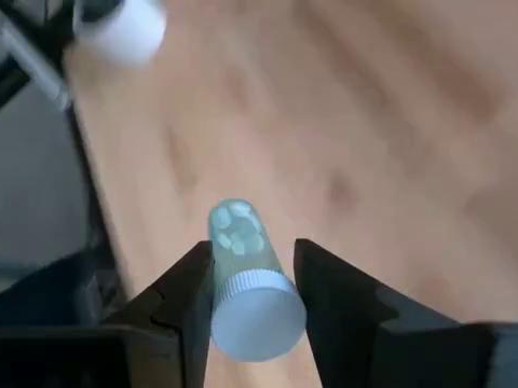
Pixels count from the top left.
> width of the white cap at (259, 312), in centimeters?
about 2.4 cm
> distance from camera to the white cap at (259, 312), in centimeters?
about 8.8 cm
